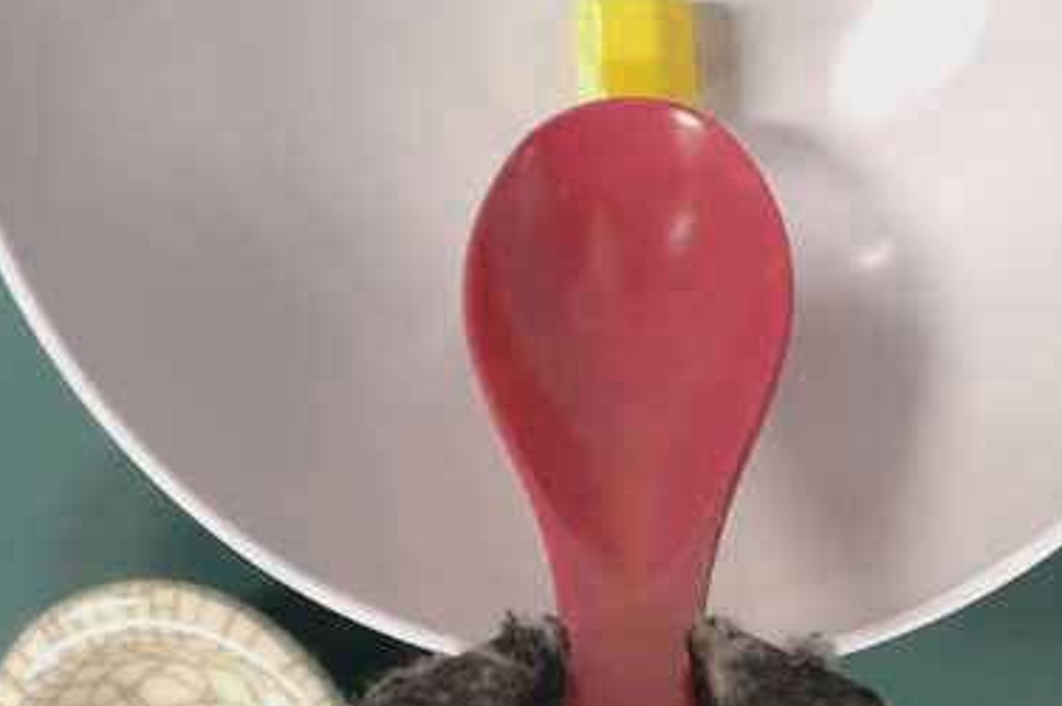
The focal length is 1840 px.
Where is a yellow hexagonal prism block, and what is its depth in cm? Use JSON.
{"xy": [636, 43], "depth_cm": 22.2}
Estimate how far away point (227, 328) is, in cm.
21.8
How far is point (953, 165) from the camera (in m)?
0.225
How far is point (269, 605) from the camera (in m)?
0.276
